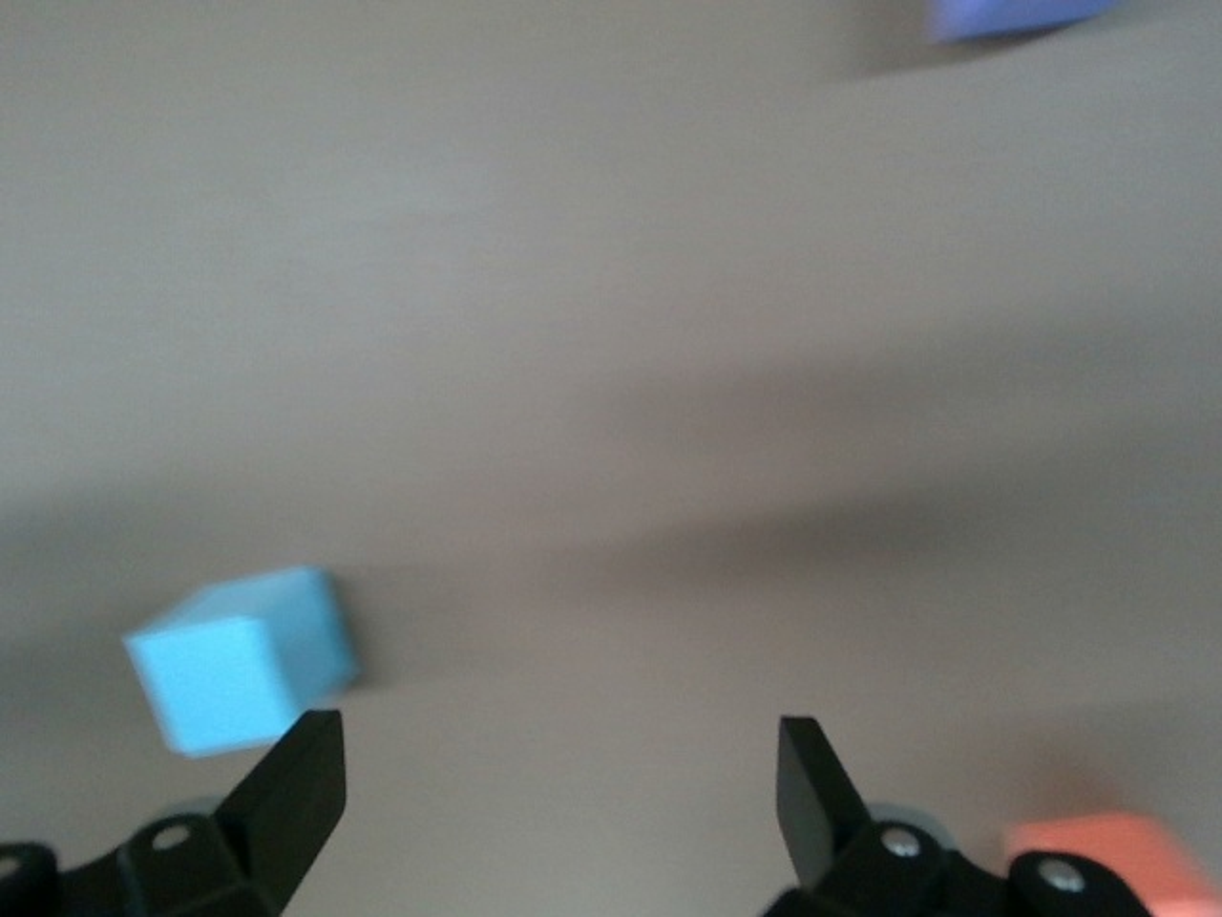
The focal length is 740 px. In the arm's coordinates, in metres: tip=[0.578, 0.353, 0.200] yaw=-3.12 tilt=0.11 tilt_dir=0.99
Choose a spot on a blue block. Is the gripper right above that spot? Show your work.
Blue block: pixel (237, 660)
Going straight down, the gripper lands at: (615, 497)
Error right in the image ≈ -0.165 m
Error up in the image ≈ -0.059 m
Image right, in the arm's axes = (cos(yaw), sin(yaw)) = (cos(-3.12), sin(-3.12)) = (-1.000, -0.022)
Image up, in the arm's axes = (-sin(yaw), cos(yaw)) = (0.022, -1.000)
Move = error right · image right + error up · image up = -0.165 · (-1.000, -0.022) + (-0.059) · (0.022, -1.000) = (0.164, 0.063) m
Goal = tip + move = (0.578, 0.353) + (0.164, 0.063) = (0.742, 0.416) m
Length of the move = √(0.164² + 0.063²) = 0.176 m
Lined up (within 0.02 m)? 0.176 ≥ 0.02, so no
